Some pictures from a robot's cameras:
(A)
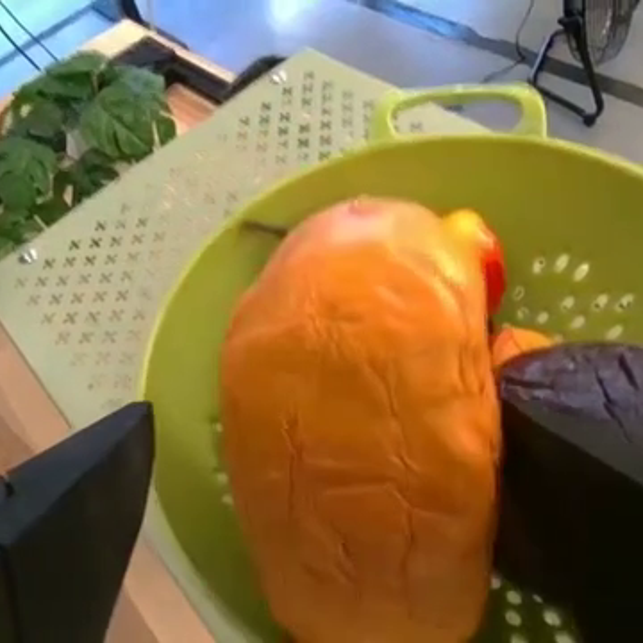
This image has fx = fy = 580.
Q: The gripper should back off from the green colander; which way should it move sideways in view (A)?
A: Right.
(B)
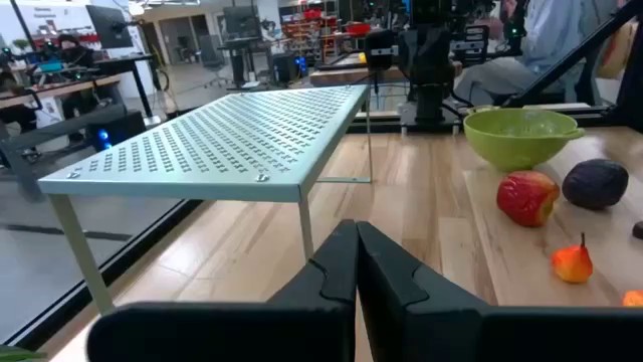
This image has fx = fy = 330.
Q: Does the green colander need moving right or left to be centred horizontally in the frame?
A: Left.
